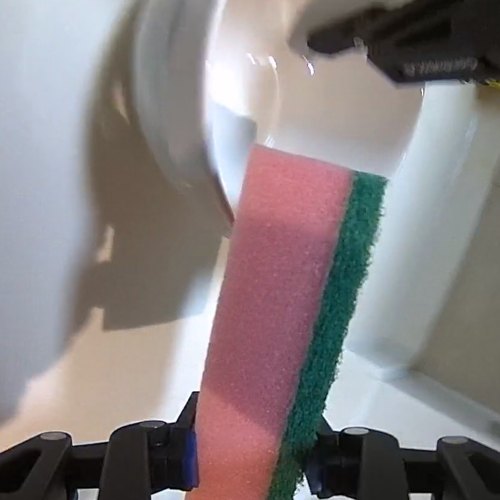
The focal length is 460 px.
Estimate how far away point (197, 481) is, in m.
0.103
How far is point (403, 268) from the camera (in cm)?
60.6
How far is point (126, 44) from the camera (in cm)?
19.5
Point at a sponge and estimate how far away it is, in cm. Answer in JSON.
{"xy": [284, 330], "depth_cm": 9.6}
